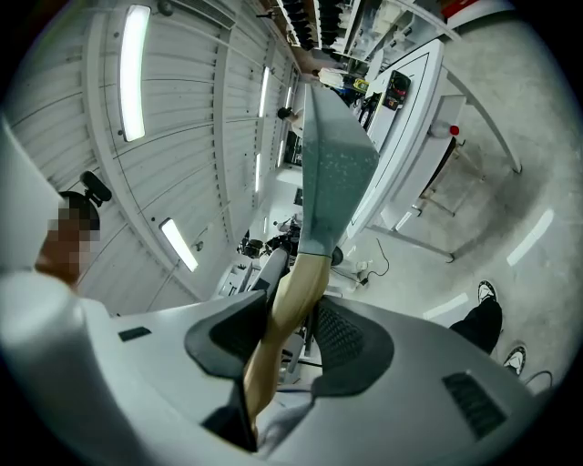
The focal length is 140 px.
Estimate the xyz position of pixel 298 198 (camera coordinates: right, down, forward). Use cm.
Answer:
(22.3, -114.2, 497.6)

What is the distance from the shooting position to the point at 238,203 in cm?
406.5

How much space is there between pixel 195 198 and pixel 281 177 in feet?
10.530

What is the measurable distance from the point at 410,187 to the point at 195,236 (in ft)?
10.581

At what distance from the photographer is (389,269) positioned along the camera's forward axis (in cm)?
119.5

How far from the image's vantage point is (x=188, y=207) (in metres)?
2.091

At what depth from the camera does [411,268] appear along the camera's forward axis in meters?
0.941

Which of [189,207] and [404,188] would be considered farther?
[189,207]

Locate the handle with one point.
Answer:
[286,305]

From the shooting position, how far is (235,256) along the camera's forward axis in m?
3.982

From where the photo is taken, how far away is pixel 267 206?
5.081 metres

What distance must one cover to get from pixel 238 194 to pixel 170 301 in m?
3.176

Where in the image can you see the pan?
(332, 173)

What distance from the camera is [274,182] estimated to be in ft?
15.562

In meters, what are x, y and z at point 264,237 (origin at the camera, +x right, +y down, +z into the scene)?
(-1.100, 0.286, 5.418)

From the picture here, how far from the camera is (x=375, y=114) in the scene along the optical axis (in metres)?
0.342

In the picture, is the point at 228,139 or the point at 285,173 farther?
the point at 285,173

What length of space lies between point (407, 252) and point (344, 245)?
1370 mm

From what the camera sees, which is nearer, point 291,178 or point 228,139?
point 228,139
